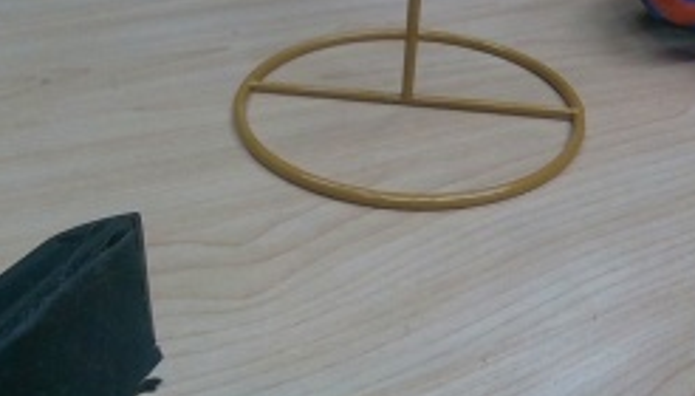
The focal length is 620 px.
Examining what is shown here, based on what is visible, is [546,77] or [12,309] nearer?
[12,309]

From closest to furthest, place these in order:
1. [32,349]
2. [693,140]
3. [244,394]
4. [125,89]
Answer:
[32,349]
[244,394]
[693,140]
[125,89]

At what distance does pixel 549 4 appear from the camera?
401 mm

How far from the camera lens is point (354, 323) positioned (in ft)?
0.605

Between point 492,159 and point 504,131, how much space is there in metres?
0.024

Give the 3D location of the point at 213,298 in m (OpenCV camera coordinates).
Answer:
(-0.042, 0.032, 0.194)

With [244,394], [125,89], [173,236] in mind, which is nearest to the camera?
[244,394]

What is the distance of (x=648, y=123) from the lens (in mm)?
280

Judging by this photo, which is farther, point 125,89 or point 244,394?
point 125,89

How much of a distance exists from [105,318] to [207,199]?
0.158m

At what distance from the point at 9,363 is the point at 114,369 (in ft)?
0.066

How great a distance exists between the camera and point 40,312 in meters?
0.067

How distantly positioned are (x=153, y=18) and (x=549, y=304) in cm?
29.9

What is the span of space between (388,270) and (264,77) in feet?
0.491

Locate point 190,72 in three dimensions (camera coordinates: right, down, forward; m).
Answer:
(-0.080, -0.064, 0.321)

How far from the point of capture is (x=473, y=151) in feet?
0.849

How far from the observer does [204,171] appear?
0.820ft

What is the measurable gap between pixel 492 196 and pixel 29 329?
0.189 metres

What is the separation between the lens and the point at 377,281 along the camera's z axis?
199mm

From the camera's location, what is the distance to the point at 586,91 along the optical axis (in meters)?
0.304

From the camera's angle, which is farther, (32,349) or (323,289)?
(323,289)

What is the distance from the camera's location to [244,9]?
1.279ft

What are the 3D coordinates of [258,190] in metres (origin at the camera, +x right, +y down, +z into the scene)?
(-0.034, -0.003, 0.239)
